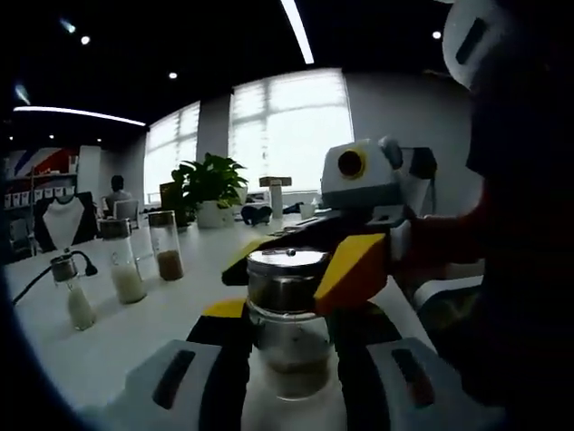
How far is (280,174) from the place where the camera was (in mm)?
2472

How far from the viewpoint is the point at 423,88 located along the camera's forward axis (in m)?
1.718

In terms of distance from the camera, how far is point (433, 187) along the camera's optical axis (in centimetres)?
188.5

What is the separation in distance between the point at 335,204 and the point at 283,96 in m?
2.726

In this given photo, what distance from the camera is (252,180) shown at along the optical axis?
101.42 inches

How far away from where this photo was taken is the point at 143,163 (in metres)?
3.202

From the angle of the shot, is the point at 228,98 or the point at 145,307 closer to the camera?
the point at 145,307

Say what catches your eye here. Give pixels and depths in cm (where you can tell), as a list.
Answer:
- glass seasoning bottle (287, 347)
- white table (134, 339)
- potted plant (207, 184): 85.7 cm

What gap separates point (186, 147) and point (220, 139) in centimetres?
81.5

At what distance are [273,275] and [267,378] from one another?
10.6cm

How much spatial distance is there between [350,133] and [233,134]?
166.1 centimetres

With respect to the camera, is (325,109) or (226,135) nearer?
(325,109)

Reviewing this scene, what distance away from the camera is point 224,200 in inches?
34.39

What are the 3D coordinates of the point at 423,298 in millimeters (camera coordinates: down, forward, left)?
(178, 306, -289)

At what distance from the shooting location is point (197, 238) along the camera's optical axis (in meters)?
0.666

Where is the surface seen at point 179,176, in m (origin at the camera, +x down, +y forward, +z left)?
(-0.196, 0.847, 0.542)

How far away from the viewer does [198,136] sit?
270.9 centimetres

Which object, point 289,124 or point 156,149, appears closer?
point 289,124
